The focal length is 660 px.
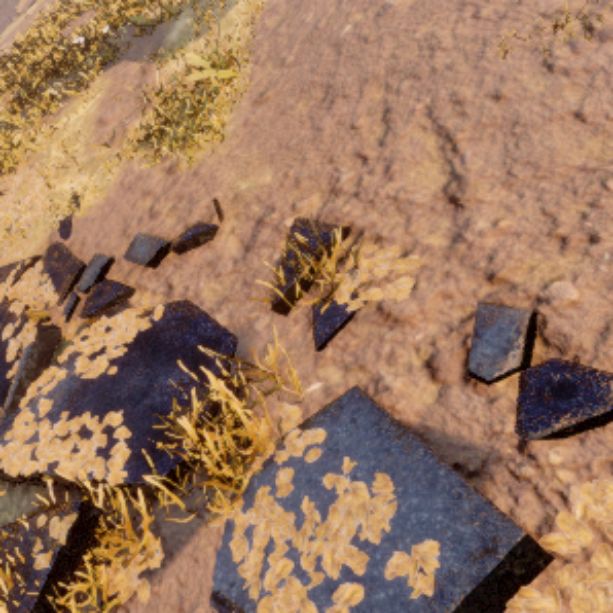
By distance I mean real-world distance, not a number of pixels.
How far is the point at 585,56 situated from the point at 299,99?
3.35m

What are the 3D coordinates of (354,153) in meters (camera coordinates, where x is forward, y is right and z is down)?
(6.86, 0.45, -1.61)

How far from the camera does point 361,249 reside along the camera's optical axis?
5.99m

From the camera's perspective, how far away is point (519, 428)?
14.1ft

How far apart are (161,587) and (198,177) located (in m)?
4.92

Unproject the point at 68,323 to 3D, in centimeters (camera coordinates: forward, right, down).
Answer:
(743, -282, 19)

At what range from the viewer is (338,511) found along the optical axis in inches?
175

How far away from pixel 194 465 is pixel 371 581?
5.32 ft

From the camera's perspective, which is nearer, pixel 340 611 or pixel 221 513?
pixel 340 611

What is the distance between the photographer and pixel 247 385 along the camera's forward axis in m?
5.31

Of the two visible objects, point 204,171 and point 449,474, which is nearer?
point 449,474

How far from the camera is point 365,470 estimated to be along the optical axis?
14.9ft

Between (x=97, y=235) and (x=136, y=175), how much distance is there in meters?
1.11

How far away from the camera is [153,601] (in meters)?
4.76

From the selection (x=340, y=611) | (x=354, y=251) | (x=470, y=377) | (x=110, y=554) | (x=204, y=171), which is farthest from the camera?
(x=204, y=171)

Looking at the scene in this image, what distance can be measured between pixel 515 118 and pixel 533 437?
2955mm

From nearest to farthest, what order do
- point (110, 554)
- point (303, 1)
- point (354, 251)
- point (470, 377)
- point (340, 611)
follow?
point (340, 611) < point (470, 377) < point (110, 554) < point (354, 251) < point (303, 1)

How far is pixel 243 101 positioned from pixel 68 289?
3464 millimetres

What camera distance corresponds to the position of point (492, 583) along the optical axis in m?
3.81

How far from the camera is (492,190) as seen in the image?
226 inches

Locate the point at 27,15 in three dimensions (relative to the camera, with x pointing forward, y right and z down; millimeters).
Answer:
(18917, -8825, -9272)

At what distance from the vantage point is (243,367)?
5.75 m

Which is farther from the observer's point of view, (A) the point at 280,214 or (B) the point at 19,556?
(A) the point at 280,214
